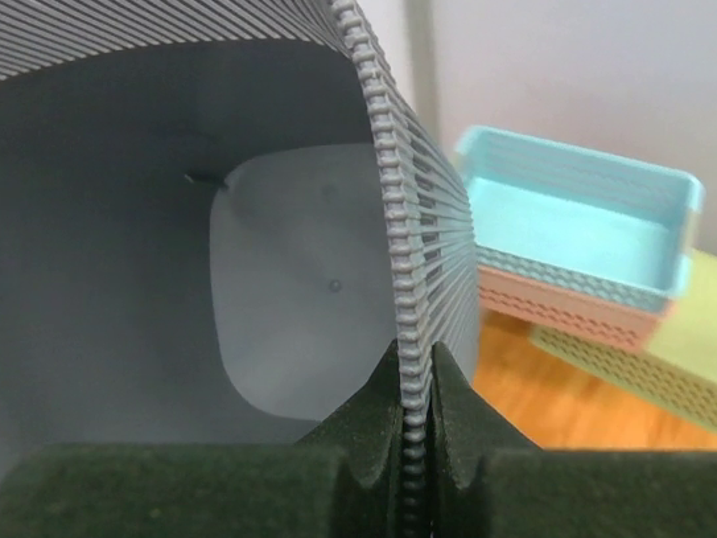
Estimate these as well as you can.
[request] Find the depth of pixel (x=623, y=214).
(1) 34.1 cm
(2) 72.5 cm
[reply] 2
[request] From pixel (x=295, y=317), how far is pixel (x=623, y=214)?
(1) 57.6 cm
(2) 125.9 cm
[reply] 1
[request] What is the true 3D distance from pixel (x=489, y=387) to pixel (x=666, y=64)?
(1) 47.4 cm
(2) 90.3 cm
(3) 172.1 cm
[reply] 1
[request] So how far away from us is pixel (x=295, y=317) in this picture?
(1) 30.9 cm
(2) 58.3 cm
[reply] 1
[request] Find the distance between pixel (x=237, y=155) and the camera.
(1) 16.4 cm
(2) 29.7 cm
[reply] 2
